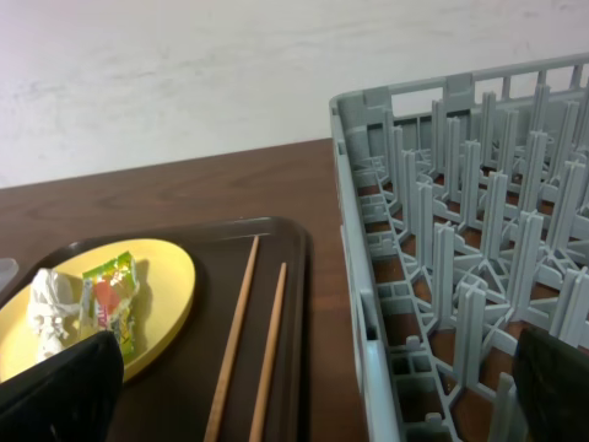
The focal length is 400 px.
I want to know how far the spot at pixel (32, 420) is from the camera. Its depth is about 6.9 cm.
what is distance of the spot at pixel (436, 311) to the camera Its depth is about 27.3 cm.
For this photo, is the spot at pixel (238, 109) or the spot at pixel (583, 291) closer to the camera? The spot at pixel (583, 291), it seems.
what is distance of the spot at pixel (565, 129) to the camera Around 38.3 cm.
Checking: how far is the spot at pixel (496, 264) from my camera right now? The camera is 31.1 cm from the spot at pixel (496, 264).
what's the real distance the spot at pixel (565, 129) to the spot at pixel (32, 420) About 46.2 cm, straight-line.
